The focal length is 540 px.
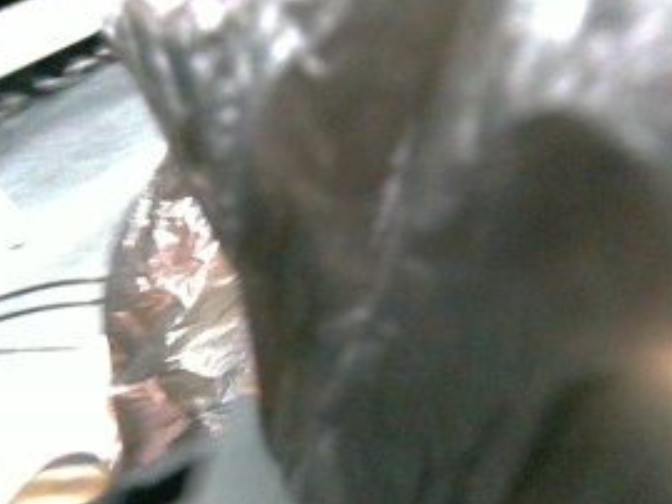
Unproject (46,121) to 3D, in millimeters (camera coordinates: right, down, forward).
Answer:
(-999, -454, 2016)

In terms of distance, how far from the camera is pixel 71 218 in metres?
1.65

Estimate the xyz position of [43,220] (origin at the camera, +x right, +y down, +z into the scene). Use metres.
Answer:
(-0.833, -0.087, 1.657)

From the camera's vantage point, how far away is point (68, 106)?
2.06 metres

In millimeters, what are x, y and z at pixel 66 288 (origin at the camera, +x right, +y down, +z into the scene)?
(-686, 95, 1468)

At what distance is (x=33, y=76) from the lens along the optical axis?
2177mm

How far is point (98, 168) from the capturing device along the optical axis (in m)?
1.79

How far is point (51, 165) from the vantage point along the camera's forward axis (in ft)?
6.01

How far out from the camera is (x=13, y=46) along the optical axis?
69.37 inches

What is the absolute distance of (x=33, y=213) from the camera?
1685 mm

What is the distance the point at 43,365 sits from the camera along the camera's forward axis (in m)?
1.31

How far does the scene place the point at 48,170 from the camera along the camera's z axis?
181.3 cm
